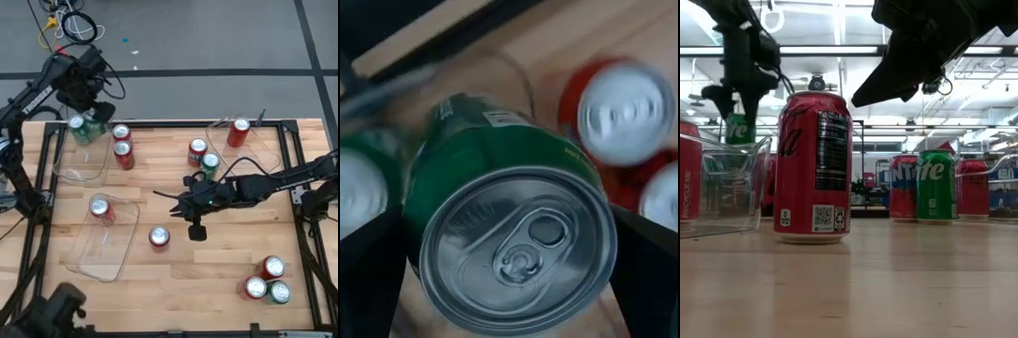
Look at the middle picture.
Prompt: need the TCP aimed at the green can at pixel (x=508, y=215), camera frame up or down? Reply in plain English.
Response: It's up.

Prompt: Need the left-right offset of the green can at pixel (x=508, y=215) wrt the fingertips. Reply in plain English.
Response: Roughly 0.001 m right.

